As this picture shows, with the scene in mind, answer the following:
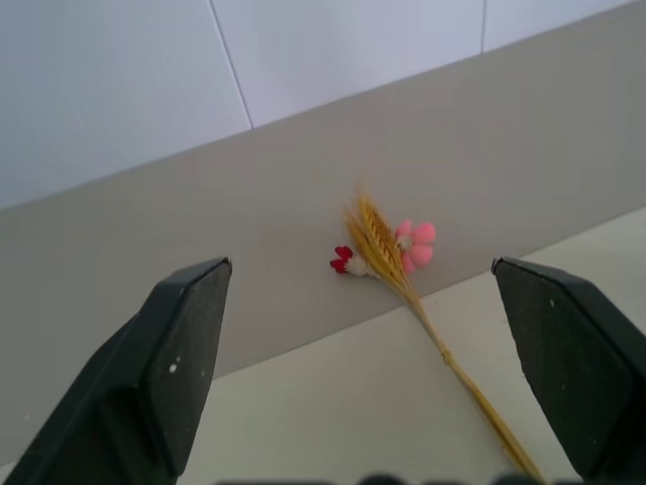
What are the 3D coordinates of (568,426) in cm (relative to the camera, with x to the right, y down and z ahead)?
(4.6, 3.4, 7.4)

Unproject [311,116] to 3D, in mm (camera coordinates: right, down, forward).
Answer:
(-20, -195, 590)

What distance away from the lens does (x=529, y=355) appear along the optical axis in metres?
0.088

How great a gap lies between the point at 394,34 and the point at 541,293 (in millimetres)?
593

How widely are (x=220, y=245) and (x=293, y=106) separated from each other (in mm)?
283

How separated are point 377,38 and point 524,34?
26.7 centimetres

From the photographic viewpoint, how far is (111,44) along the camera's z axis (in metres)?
0.472

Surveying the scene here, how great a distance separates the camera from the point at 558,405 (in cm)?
7.7

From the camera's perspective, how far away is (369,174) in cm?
44.7

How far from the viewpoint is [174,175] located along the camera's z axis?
1.810ft

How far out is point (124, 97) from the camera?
0.513m

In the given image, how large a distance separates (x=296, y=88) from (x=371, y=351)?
16.88 inches

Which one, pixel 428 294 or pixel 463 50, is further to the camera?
pixel 463 50

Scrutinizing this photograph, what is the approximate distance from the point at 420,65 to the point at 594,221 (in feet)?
1.304

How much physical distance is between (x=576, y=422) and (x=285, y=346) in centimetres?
25.5

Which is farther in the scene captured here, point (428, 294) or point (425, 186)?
point (425, 186)

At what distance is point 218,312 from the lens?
94 millimetres

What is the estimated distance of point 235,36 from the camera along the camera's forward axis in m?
0.509

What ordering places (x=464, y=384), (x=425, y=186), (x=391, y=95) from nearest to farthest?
(x=464, y=384), (x=425, y=186), (x=391, y=95)

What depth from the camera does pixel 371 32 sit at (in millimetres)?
564

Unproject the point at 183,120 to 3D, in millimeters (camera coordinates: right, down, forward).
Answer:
(-200, -179, 555)

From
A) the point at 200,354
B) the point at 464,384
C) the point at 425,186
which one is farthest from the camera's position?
the point at 425,186

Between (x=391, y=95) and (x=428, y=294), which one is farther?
(x=391, y=95)
